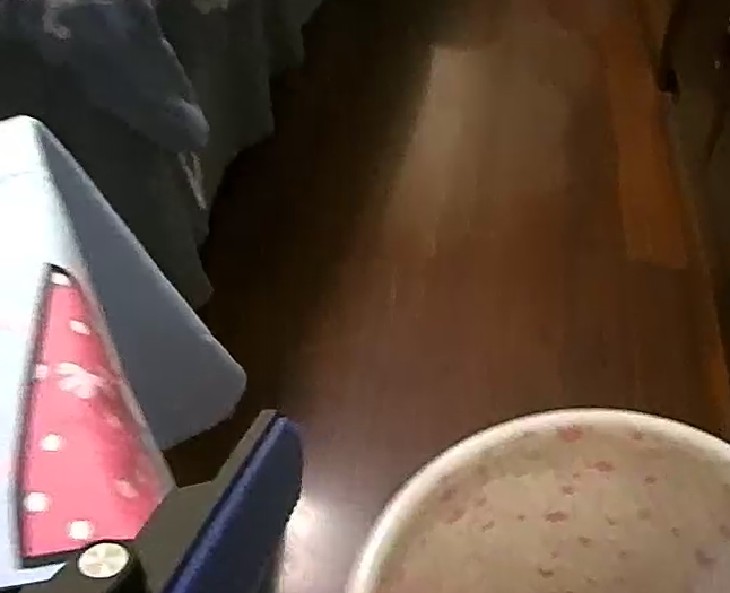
Which sits further from the lens, pixel (25, 297) or pixel (692, 249)?
Answer: pixel (692, 249)
What's the distance from my viewpoint to pixel (401, 9)? Give it in inches. Number only.
Answer: 59.6
Estimate how far from the lens pixel (255, 504) is. Give it in inches. Number only.
Answer: 4.0
For this photo, is pixel (515, 584) or pixel (518, 92) closer to the camera?
Answer: pixel (515, 584)
Please tell me the depth of pixel (507, 535) as seen from the camera. Give it in inches. Number only.
Answer: 14.6
From pixel (692, 249), how far is pixel (25, 297)? Give it in inches. Number only.
Answer: 38.3
how far is it pixel (518, 92) to pixel (507, 535)
Give it in inches. Number only.
Answer: 42.4
how far pixel (255, 504) from pixel (515, 584)
Give it in inches. Number only.
Answer: 15.0
